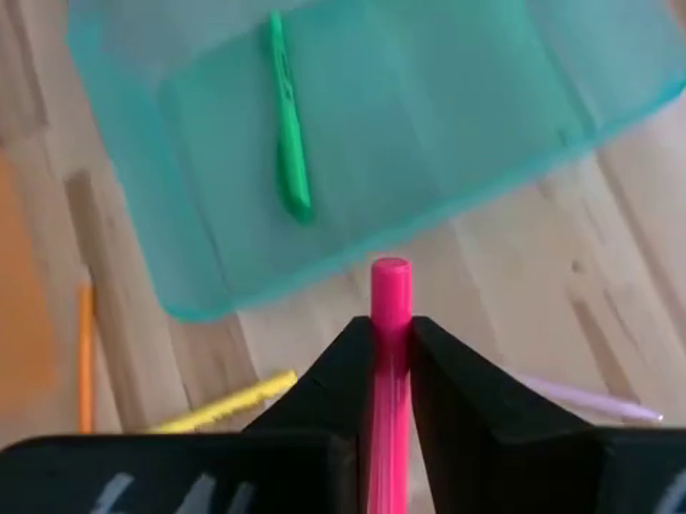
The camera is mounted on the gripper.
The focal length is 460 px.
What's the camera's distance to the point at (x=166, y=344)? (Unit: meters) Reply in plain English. I'd say 0.279 metres.
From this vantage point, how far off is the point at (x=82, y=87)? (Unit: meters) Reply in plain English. Approximately 0.315 metres.
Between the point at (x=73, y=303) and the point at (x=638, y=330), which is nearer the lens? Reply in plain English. the point at (x=638, y=330)
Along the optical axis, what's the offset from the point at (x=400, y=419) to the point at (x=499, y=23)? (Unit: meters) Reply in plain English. About 0.178 metres further away.
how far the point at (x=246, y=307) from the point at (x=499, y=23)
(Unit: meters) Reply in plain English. Straight line: 0.232 metres.
